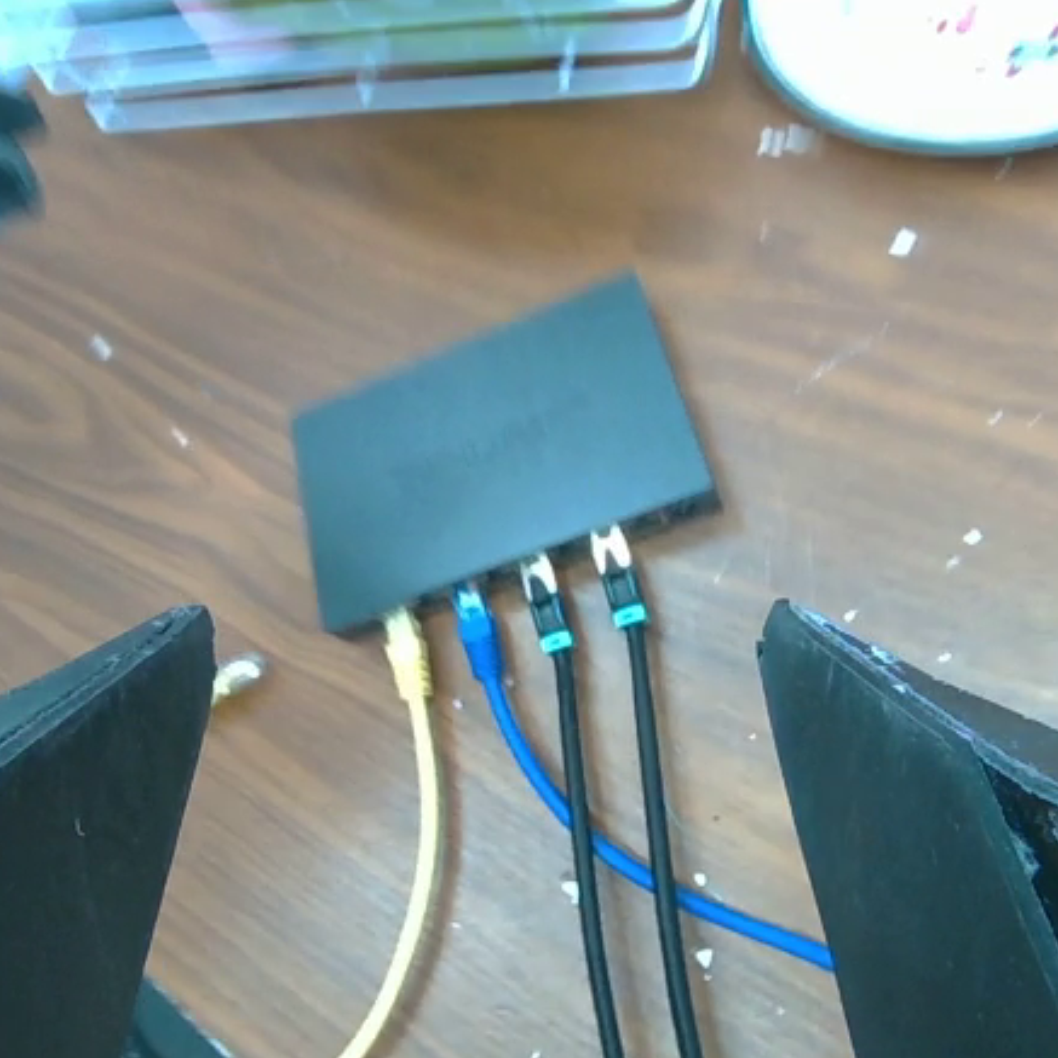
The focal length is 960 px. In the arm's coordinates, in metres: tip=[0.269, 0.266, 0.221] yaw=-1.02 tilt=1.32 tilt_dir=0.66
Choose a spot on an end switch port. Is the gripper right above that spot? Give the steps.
End switch port: pixel (400, 618)
Going straight down, the gripper lands at: (708, 795)
Error right in the picture ≈ -0.109 m
Error up in the picture ≈ 0.069 m
Picture right, in the arm's axes = (cos(yaw), sin(yaw)) = (cos(-1.02), sin(-1.02)) = (0.523, -0.852)
Picture up, in the arm's axes = (-sin(yaw), cos(yaw)) = (0.852, 0.523)
Move = error right × picture right + error up × picture up = -0.109 × (0.523, -0.852) + 0.069 × (0.852, 0.523) = (0.002, 0.129) m
Target = tip + move = (0.269, 0.266) + (0.002, 0.129) = (0.271, 0.395) m
Length of the move = √(0.002² + 0.129²) = 0.129 m
Lined up (within 0.02 m)? 0.129 ≥ 0.02, so no
